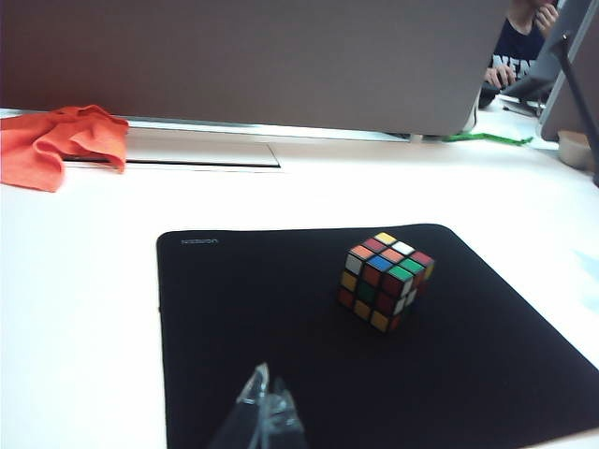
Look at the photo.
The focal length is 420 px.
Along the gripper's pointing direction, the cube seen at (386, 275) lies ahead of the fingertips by 0.221 m.
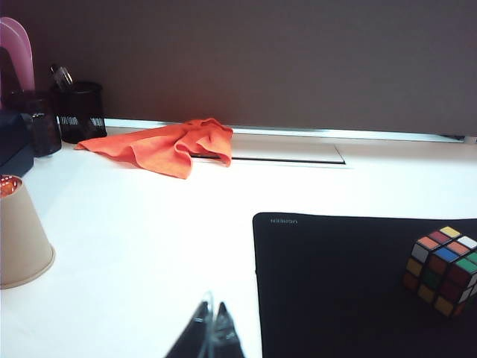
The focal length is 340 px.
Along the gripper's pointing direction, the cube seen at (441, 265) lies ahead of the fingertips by 0.177 m.
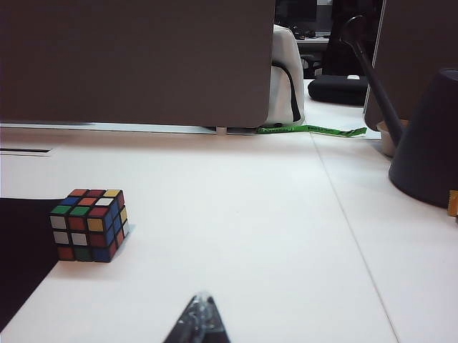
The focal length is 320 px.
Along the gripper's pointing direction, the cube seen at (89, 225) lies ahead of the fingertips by 0.190 m.
